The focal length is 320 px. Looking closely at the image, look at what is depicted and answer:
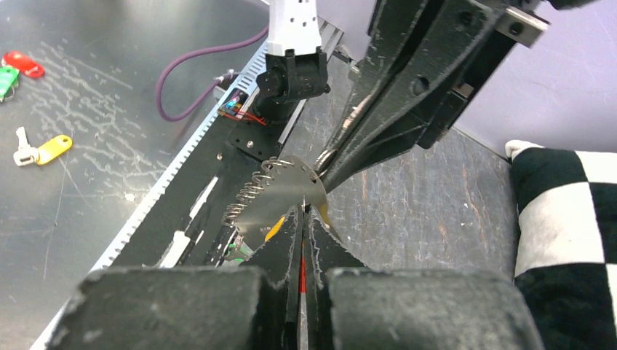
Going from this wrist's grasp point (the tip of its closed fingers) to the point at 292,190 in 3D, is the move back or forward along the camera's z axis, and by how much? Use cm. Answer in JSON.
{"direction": "forward", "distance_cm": 3.6}

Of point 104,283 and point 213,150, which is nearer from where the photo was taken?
point 104,283

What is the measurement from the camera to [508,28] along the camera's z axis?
0.143 meters

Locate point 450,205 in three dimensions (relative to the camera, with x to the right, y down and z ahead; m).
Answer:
(0.282, 0.058, 0.619)

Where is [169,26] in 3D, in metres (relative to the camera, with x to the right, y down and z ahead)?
(-0.243, -0.263, 0.551)

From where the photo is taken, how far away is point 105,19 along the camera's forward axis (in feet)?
1.673

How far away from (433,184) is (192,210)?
45.4 cm

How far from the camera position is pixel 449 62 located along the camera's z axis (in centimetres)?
14.4

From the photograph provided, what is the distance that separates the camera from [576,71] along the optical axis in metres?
0.614

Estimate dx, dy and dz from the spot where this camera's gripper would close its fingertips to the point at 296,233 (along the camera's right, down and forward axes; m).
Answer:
(-0.002, 0.003, -0.043)

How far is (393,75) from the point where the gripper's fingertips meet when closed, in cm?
8.4

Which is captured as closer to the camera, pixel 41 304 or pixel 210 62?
pixel 41 304

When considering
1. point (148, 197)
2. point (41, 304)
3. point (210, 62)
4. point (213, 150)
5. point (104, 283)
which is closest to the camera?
point (104, 283)

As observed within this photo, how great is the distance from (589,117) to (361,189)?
54.9 centimetres

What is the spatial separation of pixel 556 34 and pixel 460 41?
2.052ft

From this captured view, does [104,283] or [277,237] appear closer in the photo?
[104,283]

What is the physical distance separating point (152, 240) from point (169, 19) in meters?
0.399

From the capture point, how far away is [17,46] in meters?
0.440

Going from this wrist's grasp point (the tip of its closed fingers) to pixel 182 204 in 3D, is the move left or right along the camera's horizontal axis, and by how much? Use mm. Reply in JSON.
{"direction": "left", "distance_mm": 170}

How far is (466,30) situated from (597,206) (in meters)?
0.558

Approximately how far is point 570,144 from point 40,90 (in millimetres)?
1041

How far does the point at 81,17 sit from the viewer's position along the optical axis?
495mm

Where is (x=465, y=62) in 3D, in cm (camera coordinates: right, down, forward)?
(7.7, -5.5, 15.2)

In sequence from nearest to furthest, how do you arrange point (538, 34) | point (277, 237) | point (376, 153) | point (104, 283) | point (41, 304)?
point (104, 283), point (277, 237), point (538, 34), point (376, 153), point (41, 304)

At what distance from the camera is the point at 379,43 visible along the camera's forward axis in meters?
0.159

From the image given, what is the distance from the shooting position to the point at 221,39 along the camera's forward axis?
583mm

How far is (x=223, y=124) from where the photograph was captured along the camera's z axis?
1.662 ft
